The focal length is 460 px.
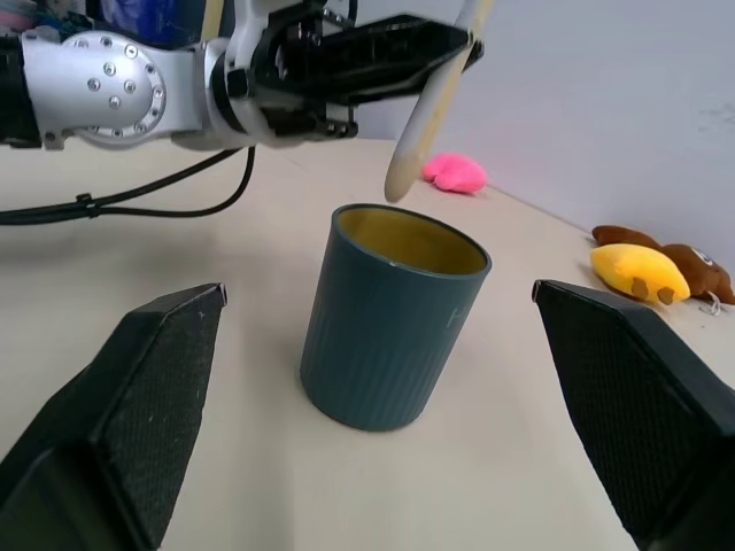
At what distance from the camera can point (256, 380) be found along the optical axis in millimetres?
233

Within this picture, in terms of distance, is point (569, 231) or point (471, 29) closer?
point (471, 29)

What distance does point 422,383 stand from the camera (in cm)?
21.1

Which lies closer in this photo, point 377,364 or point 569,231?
point 377,364

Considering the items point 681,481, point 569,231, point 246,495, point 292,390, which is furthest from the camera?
point 569,231

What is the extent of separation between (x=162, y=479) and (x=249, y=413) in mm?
149

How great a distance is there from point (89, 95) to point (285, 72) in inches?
4.03

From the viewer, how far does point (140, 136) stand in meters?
0.24

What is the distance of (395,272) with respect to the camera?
0.580 feet

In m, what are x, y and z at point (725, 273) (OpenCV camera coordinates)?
(0.443, 0.001, 0.543)

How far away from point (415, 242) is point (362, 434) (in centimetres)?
10.1

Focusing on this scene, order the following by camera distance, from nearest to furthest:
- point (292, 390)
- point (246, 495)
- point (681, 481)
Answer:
1. point (681, 481)
2. point (246, 495)
3. point (292, 390)

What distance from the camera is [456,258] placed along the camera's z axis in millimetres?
227

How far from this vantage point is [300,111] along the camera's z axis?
218 mm

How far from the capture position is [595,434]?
78 mm

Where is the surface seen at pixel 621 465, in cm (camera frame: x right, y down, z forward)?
(4.1, 3.0, 7.0)

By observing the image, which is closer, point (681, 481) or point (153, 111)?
point (681, 481)

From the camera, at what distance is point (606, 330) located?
0.07m

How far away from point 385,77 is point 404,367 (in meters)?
0.12

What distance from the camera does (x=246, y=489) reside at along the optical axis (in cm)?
17.6

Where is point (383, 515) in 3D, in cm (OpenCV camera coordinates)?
(0.9, 9.7, 17.9)

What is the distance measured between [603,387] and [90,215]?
0.32 metres

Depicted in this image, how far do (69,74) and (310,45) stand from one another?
122 millimetres
